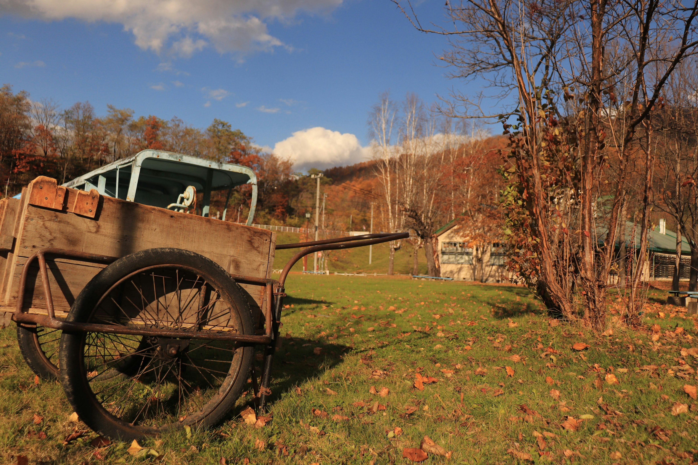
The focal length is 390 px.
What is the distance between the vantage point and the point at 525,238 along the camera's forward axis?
6.27m

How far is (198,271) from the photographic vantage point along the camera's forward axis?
2404mm

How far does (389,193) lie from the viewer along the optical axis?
29.3 m

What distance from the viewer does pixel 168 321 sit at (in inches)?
99.2

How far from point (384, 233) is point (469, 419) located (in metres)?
1.56

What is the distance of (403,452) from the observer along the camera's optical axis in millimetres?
2463

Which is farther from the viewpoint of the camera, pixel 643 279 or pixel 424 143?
pixel 424 143

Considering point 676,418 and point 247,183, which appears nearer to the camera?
point 676,418

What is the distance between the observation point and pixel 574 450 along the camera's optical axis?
99.5 inches

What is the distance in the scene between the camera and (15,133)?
37188mm

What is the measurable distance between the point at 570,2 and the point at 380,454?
653 centimetres

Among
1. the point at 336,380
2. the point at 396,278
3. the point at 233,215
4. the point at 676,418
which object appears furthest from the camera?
the point at 233,215

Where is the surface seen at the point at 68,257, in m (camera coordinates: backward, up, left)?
(-2.23, -0.14, 1.59)

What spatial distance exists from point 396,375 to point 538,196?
135 inches

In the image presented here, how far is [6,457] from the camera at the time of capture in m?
2.12

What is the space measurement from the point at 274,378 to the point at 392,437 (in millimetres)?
1467

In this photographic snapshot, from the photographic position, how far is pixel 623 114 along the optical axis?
5312mm

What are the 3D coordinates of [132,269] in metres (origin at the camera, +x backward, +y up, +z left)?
(-2.23, -0.21, 1.23)

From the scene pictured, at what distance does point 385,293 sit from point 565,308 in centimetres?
764

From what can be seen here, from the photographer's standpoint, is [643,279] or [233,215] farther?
[233,215]

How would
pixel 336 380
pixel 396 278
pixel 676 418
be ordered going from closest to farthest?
pixel 676 418 → pixel 336 380 → pixel 396 278

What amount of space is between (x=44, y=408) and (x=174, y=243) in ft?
4.98

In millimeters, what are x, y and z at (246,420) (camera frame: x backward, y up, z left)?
(-2768, -1327, 727)
